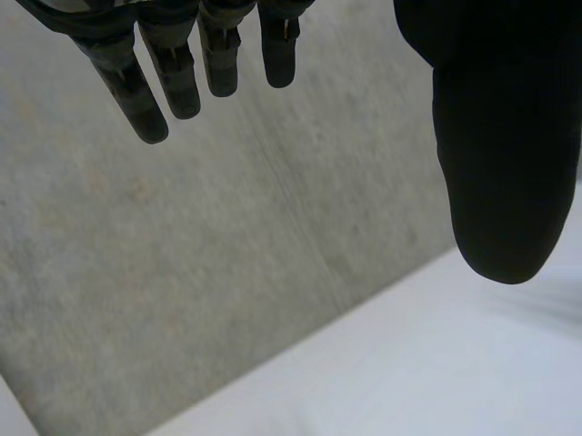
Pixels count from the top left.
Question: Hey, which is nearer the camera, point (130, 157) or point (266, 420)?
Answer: point (266, 420)

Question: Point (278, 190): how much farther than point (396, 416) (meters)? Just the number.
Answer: 0.262

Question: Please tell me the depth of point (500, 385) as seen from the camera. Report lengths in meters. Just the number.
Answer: 0.422

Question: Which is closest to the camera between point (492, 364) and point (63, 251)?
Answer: point (492, 364)

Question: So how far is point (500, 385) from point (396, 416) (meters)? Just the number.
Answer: 0.130

